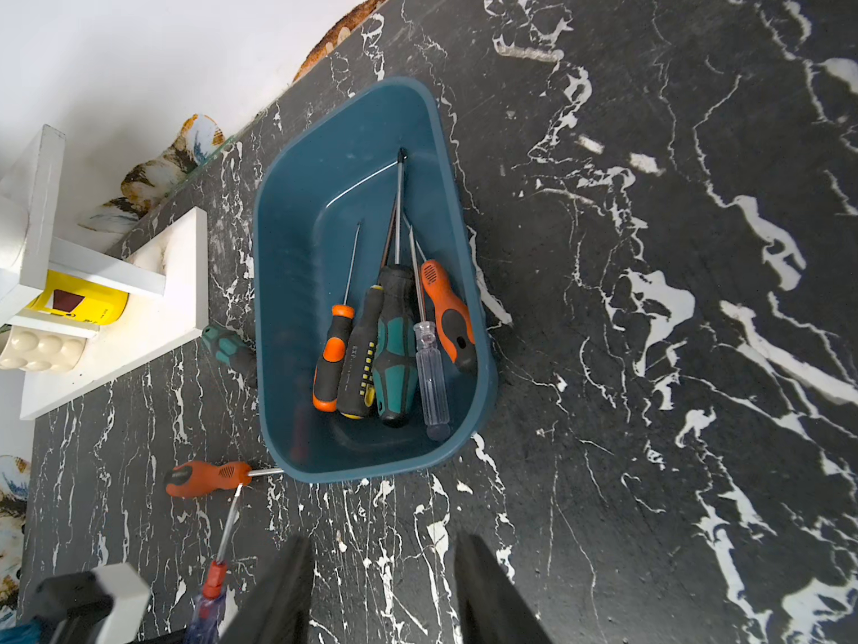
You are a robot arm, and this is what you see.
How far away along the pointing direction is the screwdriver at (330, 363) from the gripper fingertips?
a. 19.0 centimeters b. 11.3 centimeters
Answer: a
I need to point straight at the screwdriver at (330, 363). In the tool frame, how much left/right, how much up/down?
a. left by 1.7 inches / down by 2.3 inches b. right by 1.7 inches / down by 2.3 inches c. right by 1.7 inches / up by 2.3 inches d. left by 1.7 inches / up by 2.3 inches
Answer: a
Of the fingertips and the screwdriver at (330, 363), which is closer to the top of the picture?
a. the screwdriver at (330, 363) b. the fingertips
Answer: a
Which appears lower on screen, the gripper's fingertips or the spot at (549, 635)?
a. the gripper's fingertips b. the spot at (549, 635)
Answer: b
